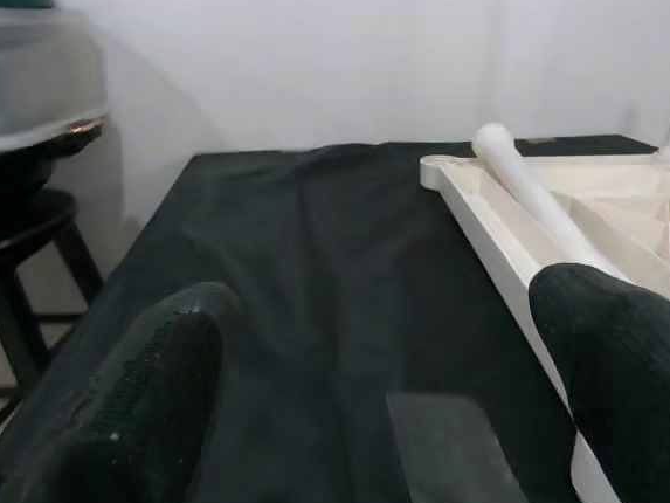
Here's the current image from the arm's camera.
> The spot at pixel x=27, y=406 from the spot at pixel x=635, y=487, distance, in millimetres? A rough figure will do. Number only.
290
> Work out how far the spot at pixel x=461, y=476 is from the camera's viewpoint. Report lengths in millimetres. A rough figure will do. Number only.
230
> is the spot at pixel x=69, y=276 behind the spot at pixel x=635, y=487 depth-wise
Write 1 for yes and 0 for no.
1
> Camera distance of the spot at pixel x=159, y=340, in millimetres? A rough figure will do. Number only.
76
